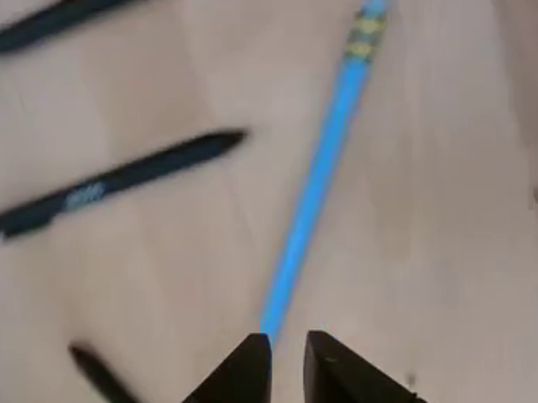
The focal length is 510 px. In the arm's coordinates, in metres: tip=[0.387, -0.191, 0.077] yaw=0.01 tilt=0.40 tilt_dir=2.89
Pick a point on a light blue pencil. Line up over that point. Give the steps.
Light blue pencil: at (321, 171)
Spot straight below the gripper: (353, 272)
Offset right in the image ≈ -0.012 m
Offset up in the image ≈ 0.035 m
Image right, in the arm's axes = (cos(yaw), sin(yaw)) = (cos(0.01), sin(0.01)) = (1.000, 0.010)
Image up, in the arm's axes = (-sin(yaw), cos(yaw)) = (-0.010, 1.000)
Move = offset right × image right + offset up × image up = -0.012 × (1.000, 0.010) + 0.035 × (-0.010, 1.000) = (-0.012, 0.035) m
New position = tip + move = (0.387, -0.191) + (-0.012, 0.035) = (0.375, -0.156) m
Distance to move = √((-0.012)² + 0.035²) = 0.037 m
Already lined up (within 0.02 m)? 0.037 ≥ 0.02, so no
